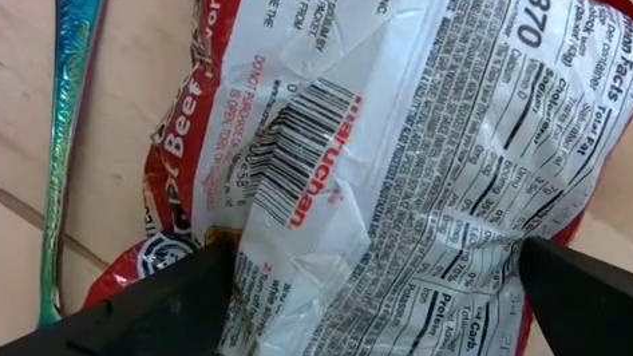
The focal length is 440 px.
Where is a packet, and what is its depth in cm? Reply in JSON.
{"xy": [412, 91], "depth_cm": 8.4}
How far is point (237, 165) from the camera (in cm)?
9.2
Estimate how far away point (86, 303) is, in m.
0.104
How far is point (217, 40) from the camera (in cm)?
8.6
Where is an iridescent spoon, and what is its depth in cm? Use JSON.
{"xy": [79, 7], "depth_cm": 11.4}
